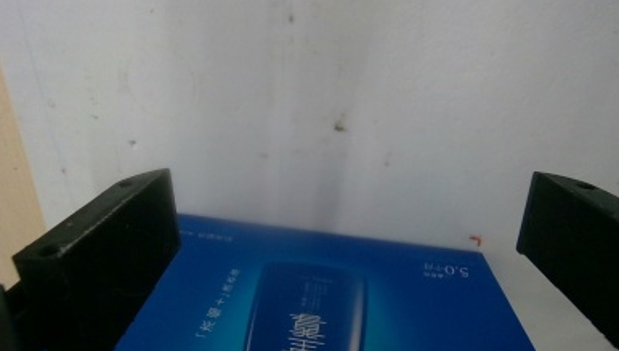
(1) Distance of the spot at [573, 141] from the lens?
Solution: about 22.6 cm
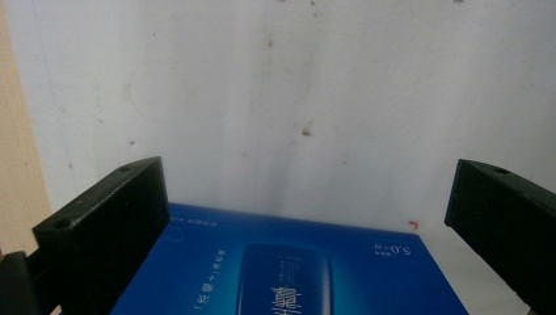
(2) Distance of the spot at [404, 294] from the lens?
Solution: about 19.7 cm
